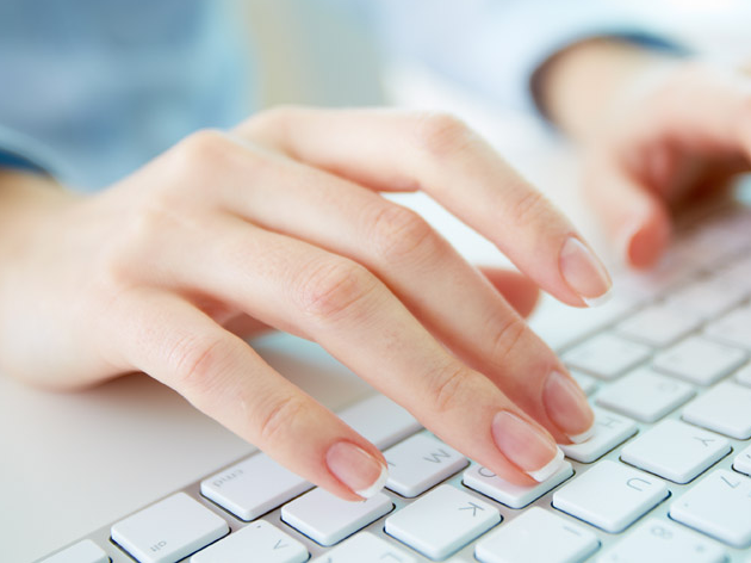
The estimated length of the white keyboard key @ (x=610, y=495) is 16 mm.
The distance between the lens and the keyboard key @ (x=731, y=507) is 155 mm.
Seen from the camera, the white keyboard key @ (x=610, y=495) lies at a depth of 161 mm.
